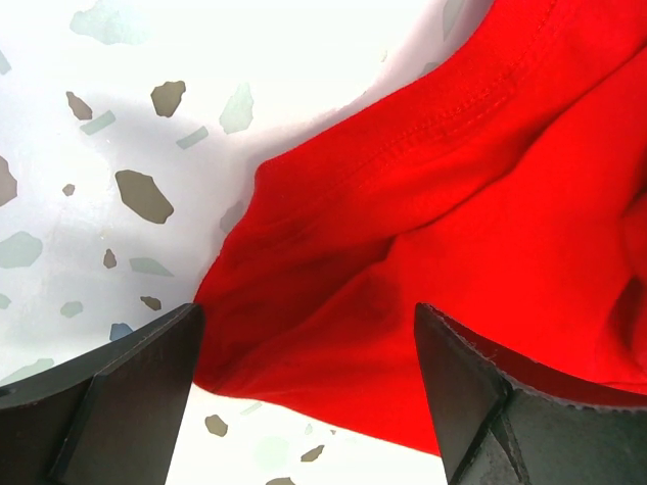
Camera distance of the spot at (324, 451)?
~19.7 centimeters.
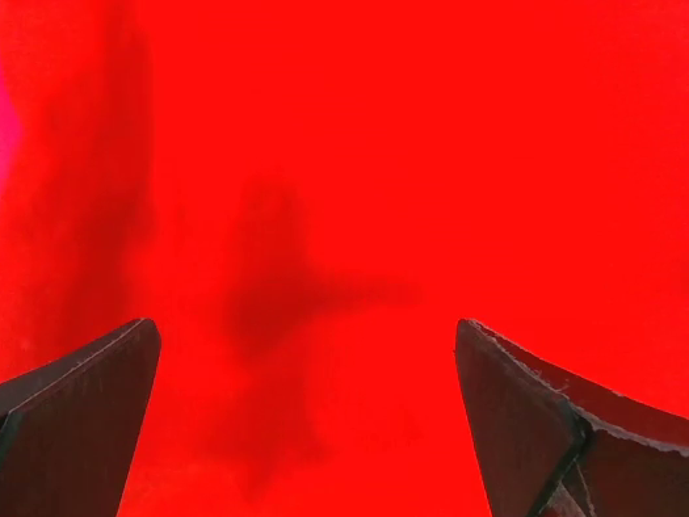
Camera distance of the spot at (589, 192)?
~22.0 centimeters.
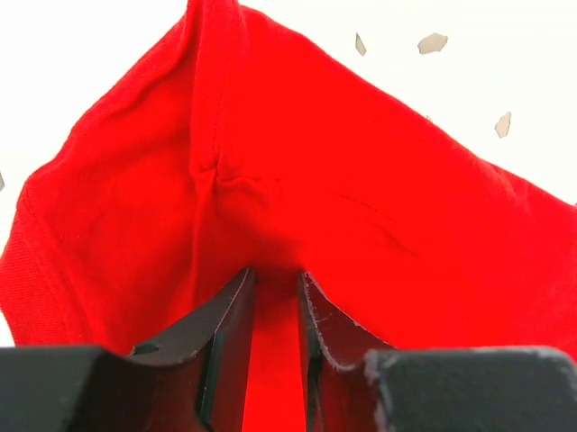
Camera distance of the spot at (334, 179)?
~13.8 centimeters.
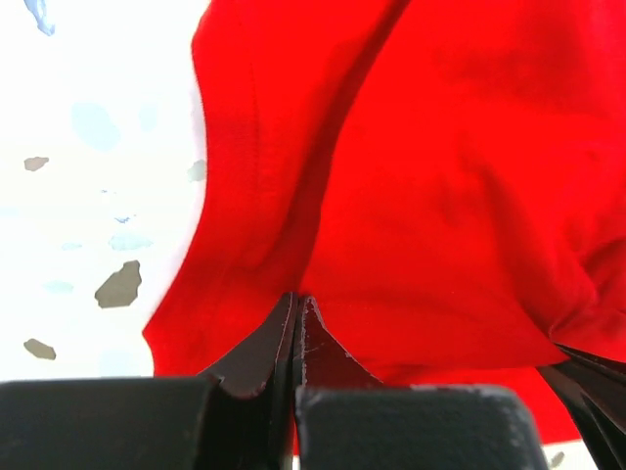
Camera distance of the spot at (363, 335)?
~19.0 centimeters.
